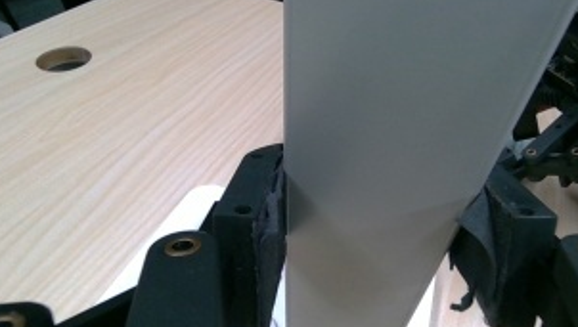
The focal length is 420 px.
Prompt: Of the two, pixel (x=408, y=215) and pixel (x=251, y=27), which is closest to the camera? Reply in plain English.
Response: Pixel (x=408, y=215), I think.

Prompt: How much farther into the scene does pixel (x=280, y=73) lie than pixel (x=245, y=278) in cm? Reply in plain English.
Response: Pixel (x=280, y=73) is 34.6 centimetres farther back.

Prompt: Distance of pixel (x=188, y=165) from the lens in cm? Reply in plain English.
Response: Pixel (x=188, y=165) sits about 32.6 centimetres away.

